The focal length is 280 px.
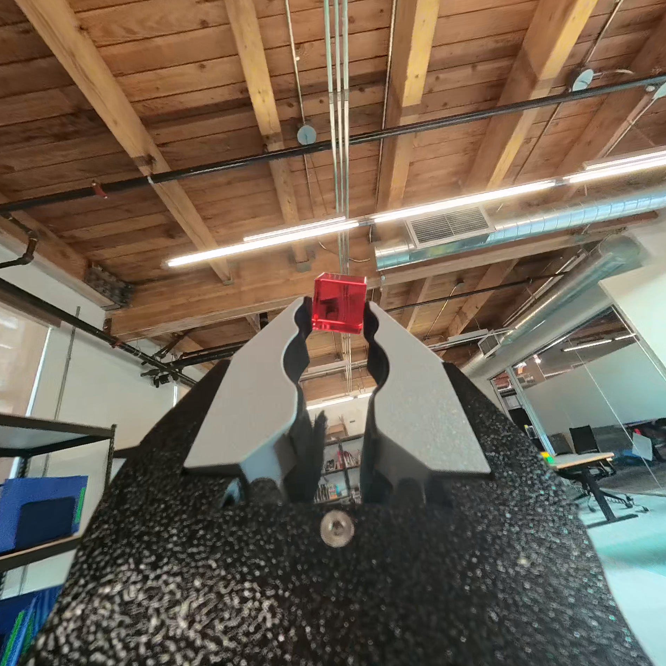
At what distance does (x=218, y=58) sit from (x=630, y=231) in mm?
4216

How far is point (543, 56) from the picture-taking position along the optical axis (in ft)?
5.776

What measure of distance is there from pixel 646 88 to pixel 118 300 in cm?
488.7

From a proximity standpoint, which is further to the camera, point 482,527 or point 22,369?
point 22,369

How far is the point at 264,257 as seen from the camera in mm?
3176

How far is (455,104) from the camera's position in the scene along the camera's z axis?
7.011ft

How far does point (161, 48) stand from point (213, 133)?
467mm

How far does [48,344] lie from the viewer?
2.303 meters

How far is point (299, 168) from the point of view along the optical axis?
2.341 m

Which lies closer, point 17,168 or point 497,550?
point 497,550

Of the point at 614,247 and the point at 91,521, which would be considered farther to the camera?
the point at 614,247

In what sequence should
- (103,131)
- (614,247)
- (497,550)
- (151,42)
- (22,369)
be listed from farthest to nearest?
(614,247) → (22,369) → (103,131) → (151,42) → (497,550)

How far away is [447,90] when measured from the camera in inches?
80.45

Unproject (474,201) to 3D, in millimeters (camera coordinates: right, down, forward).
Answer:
(851, -791, 1686)

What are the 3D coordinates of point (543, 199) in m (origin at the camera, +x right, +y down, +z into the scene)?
(2.369, -1.507, 3.158)

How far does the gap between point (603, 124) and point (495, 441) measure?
374.3 centimetres

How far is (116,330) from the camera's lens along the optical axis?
2.924 metres

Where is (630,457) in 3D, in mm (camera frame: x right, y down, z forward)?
(4352, 1821, 4115)

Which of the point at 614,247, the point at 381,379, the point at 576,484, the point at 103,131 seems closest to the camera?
the point at 381,379

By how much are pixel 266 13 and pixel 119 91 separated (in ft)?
3.105

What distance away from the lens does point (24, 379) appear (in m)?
2.075

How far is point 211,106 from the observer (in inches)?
72.43

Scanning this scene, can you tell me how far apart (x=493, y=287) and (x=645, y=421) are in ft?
8.785
